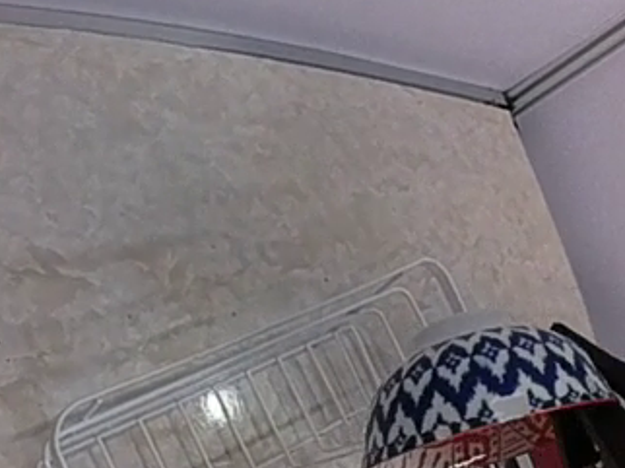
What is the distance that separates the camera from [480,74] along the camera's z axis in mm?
897

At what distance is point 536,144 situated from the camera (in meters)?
0.970

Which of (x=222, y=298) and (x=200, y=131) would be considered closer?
(x=222, y=298)

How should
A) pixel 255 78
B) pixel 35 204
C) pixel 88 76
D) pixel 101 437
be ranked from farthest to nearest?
1. pixel 255 78
2. pixel 88 76
3. pixel 35 204
4. pixel 101 437

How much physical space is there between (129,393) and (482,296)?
1.333ft

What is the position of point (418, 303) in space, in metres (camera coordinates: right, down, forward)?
(0.098, 0.064, 0.629)

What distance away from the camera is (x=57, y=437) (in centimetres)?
36.9

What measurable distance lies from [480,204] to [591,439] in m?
0.527

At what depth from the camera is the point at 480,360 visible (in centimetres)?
24.8

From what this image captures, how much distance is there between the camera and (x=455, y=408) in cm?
23.9

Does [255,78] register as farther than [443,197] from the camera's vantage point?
No

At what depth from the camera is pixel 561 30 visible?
83.6cm

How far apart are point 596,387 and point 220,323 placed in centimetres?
30.2

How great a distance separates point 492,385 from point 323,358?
0.304m

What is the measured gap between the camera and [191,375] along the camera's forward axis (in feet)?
1.488

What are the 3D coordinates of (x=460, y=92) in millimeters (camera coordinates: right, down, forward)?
(196, -187, 881)

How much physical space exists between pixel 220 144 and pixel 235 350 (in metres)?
0.177

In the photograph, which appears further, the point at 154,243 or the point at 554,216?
the point at 554,216

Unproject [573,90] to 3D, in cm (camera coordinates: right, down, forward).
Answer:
(37.2, -20.6, 91.9)

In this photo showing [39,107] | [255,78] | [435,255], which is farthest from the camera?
[435,255]

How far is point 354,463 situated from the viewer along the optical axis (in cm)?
50.5

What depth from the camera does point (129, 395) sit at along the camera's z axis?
0.422 meters

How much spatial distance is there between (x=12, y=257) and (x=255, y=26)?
35.8 cm
